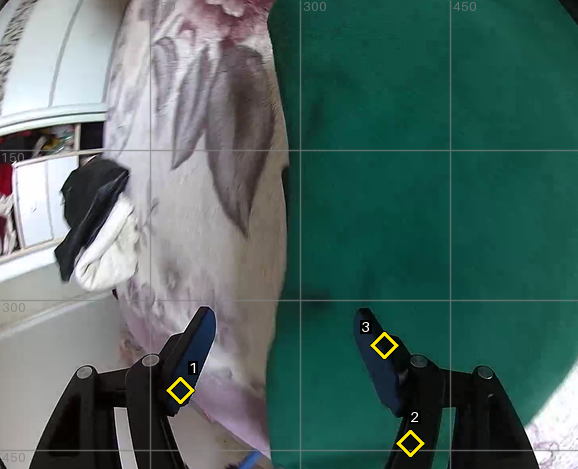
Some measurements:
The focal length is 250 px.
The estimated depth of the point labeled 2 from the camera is 0.041 m.
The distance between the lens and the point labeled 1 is 0.068 m.
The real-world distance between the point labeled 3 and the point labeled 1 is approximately 0.080 m.
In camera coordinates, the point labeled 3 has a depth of 0.088 m.
